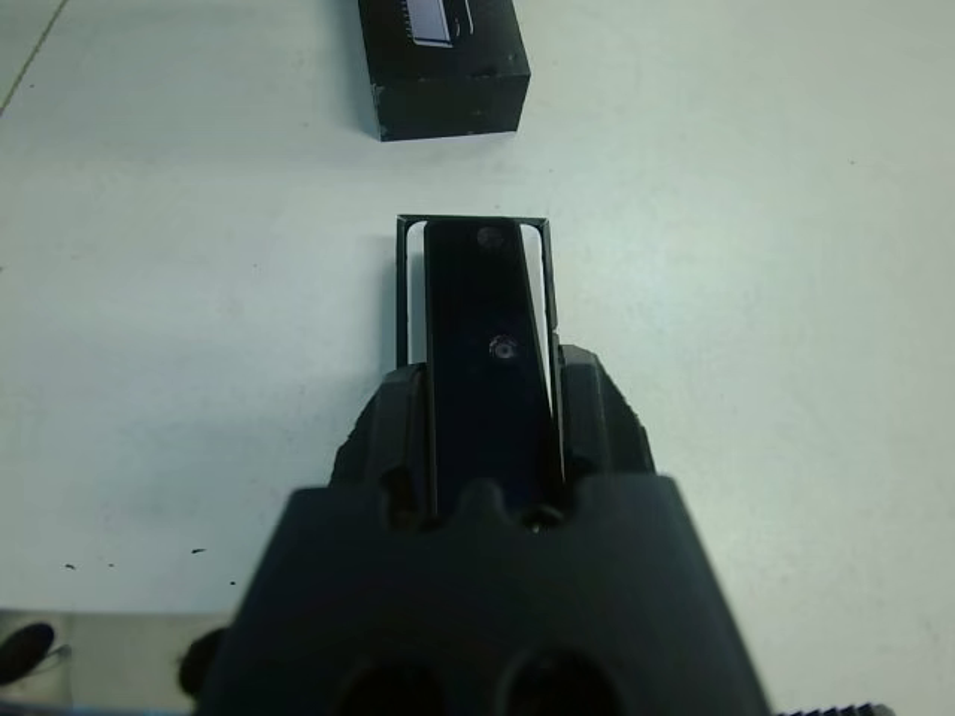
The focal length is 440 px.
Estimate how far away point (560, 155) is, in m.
0.17
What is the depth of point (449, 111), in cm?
15.8
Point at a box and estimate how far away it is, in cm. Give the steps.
Pixel: (449, 70)
Opposite edges: (369, 71), (525, 58)
Span in pixels = √((525 - 369)² + (71 - 58)²) = 157 px
Real span ≈ 5.2 cm
Depth = focal length · real span / span in pixels = 440 · 5.2 / 157 = 14.6 cm
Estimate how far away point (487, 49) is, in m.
0.15
